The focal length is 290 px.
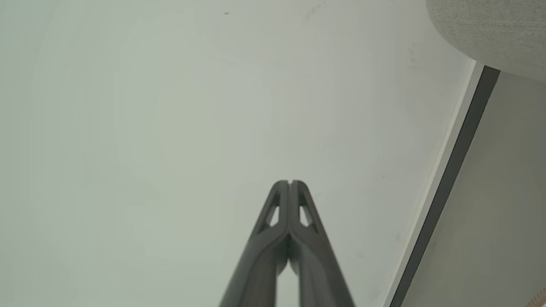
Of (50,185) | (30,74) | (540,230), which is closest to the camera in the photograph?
(540,230)

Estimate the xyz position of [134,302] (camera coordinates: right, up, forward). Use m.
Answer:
(-0.455, -0.487, 0.917)

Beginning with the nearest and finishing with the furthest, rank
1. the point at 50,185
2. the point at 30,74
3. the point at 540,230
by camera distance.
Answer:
the point at 540,230 → the point at 30,74 → the point at 50,185

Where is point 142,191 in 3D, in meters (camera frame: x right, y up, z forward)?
(-0.331, -0.096, 0.735)

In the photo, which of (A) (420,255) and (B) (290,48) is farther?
(A) (420,255)

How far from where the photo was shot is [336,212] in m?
0.759

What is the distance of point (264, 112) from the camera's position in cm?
64.1

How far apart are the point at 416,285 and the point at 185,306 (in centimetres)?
75.9

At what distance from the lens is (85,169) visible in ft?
2.326

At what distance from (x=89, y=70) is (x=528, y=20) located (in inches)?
27.72

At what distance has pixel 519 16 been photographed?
19.7 cm

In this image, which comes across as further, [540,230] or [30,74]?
[30,74]

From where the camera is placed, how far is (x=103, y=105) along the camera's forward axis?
0.641 metres

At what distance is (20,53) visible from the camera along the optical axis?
59.4 centimetres

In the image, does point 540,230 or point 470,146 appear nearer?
point 540,230

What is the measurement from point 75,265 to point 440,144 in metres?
1.075

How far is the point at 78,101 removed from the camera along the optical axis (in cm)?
63.7

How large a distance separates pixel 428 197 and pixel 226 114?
0.566m

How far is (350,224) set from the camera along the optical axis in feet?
2.548

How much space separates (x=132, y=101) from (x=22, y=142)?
293mm

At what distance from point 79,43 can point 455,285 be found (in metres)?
1.022

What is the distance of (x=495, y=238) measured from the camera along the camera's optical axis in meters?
0.563

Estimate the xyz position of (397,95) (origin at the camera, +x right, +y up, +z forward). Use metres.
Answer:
(0.277, 0.130, 0.621)
